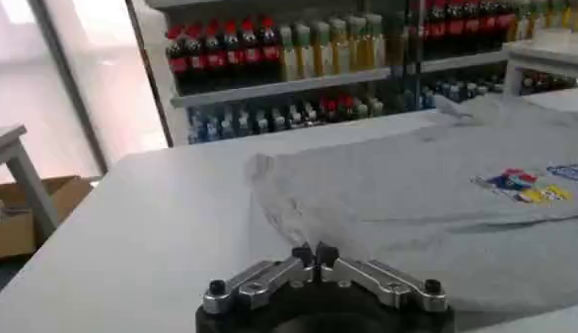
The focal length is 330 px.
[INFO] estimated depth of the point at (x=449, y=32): 1.32 m
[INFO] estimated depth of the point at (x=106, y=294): 0.29 m
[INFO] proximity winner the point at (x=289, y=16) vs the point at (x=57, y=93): the point at (x=289, y=16)
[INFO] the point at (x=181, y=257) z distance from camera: 0.33 m
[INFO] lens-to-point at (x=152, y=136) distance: 1.95 m
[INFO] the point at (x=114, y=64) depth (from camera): 1.76 m
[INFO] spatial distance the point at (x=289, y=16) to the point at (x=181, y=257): 1.43 m
